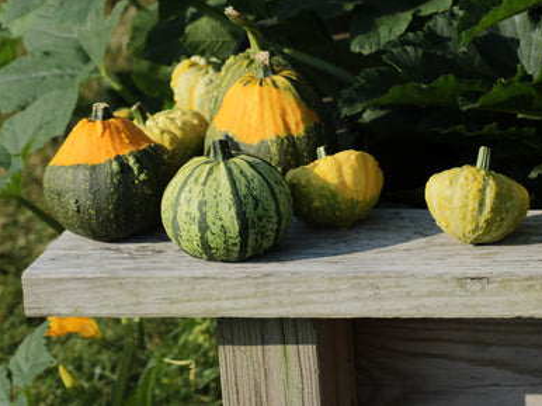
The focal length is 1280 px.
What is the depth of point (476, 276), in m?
0.982
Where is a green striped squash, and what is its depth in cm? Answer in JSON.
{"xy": [226, 205], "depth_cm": 99.8}
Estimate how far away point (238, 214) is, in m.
0.996
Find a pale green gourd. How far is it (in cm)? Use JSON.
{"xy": [476, 201], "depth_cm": 100.4}
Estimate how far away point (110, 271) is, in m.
1.022
